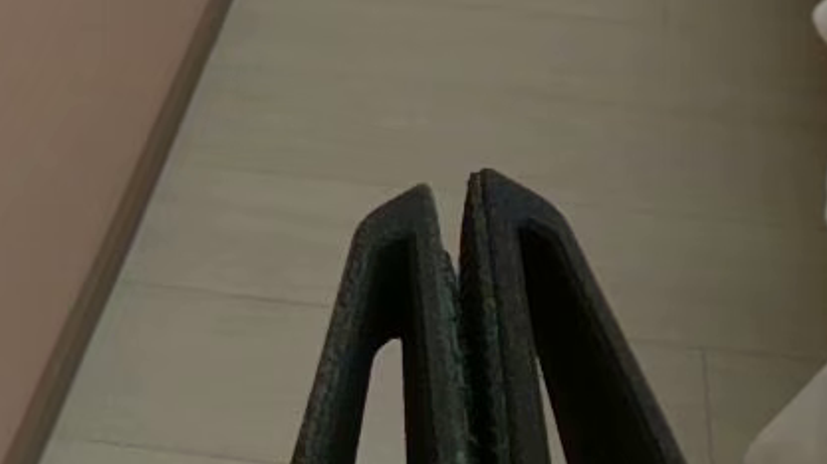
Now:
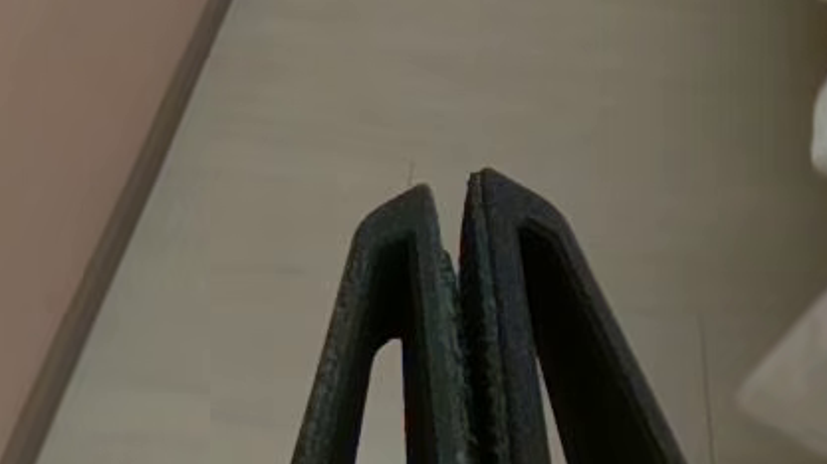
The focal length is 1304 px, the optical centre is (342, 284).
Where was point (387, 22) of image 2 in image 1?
[383, 49]
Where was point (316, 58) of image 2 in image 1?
[310, 86]
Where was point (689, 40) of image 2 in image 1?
[691, 67]
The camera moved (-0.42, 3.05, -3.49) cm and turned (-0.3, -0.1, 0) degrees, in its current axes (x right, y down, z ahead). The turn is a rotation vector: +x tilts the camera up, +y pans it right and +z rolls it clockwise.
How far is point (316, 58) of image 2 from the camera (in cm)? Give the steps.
In image 1: (310, 86)
Lens distortion: small
Corrected for the turn = (310, 86) rotated by (0.3, 0.1, 0) degrees = (312, 79)
Shift in y = 79 − 58 = 21 px
Pixels from centre = 79 − 284 = -205 px
Depth = (focal length × move down − pixels from centre × move ahead) / shift = (1304 × 3.05 − (-205) × (-3.49)) / 21 = (3977.2 − 715.45) / 21 = 3261.75 / 21 = 155.3 cm
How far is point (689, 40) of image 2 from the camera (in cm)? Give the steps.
In image 1: (691, 67)
Lens distortion: small
Corrected for the turn = (691, 67) rotated by (0.3, 0.1, 0) degrees = (694, 60)
Shift in y = 60 − 40 = 20 px
Pixels from centre = 60 − 284 = -224 px
Depth = (focal length × move down − pixels from centre × move ahead) / shift = (1304 × 3.05 − (-224) × (-3.49)) / 20 = (3977.2 − 781.76) / 20 = 3195.44 / 20 = 159.8 cm
